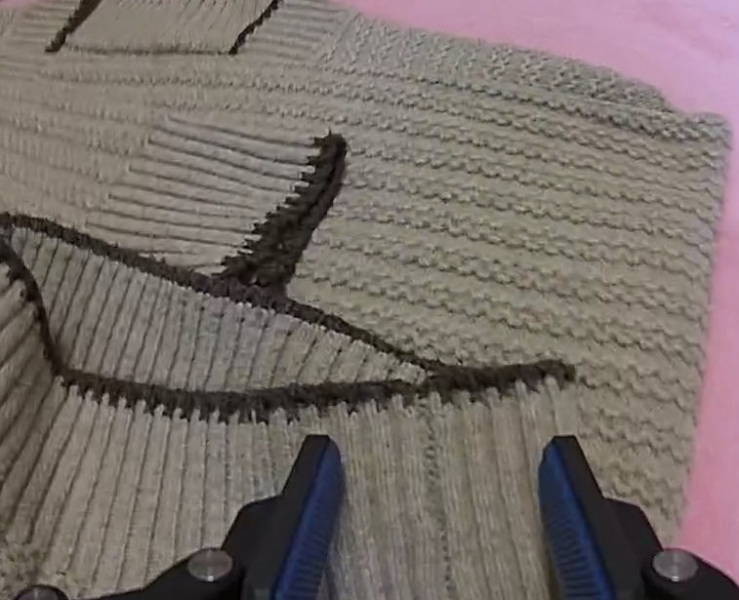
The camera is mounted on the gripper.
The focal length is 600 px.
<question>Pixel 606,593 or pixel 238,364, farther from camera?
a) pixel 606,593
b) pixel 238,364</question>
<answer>b</answer>
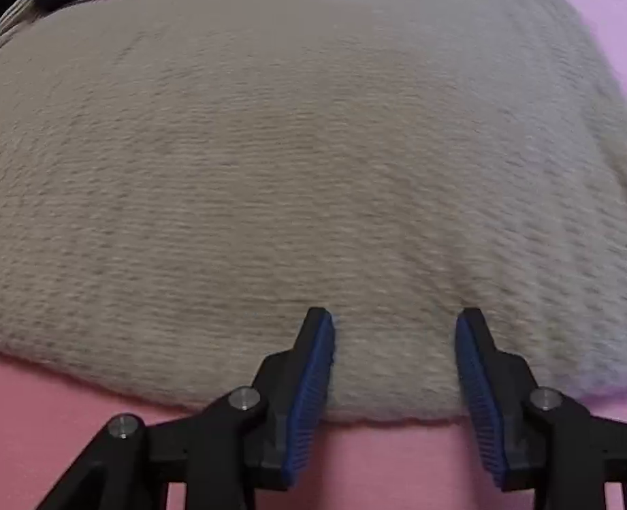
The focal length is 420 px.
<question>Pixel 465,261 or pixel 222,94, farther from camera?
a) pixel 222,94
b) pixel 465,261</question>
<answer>a</answer>
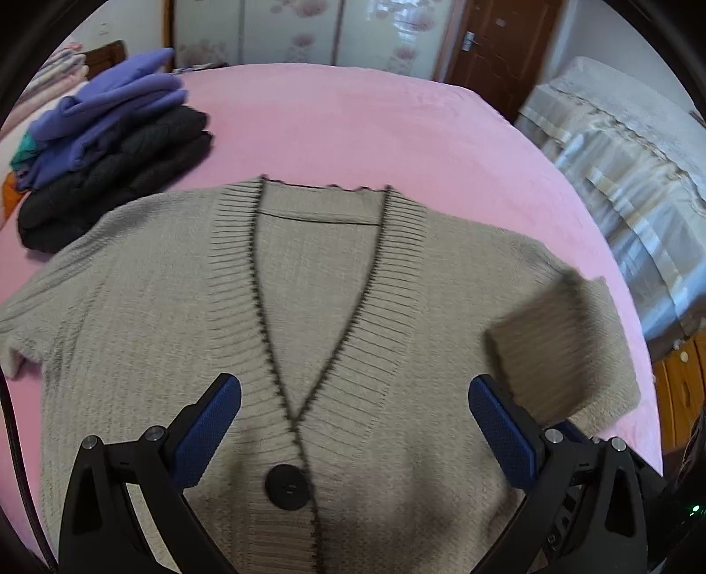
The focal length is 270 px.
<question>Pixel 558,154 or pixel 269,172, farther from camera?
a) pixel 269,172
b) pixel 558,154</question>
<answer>b</answer>
